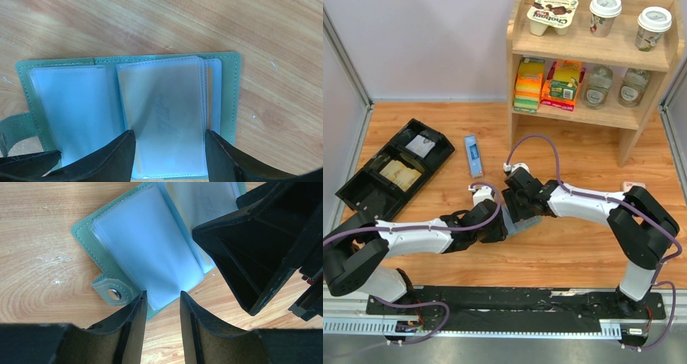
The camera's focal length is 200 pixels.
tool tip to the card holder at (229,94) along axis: 2.4 centimeters
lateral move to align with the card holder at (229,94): right by 5.1 centimeters
